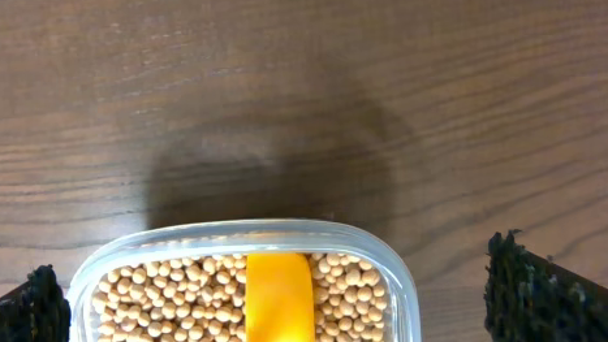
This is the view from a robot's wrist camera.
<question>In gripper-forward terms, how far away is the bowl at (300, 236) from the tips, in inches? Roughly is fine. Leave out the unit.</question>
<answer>3</answer>
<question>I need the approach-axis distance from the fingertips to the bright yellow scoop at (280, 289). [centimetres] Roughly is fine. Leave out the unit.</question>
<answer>7</answer>
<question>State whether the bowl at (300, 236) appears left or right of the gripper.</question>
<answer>right</answer>
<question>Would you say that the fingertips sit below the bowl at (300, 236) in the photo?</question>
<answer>yes</answer>
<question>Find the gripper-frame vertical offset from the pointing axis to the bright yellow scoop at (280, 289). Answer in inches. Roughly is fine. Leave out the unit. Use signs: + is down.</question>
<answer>3</answer>
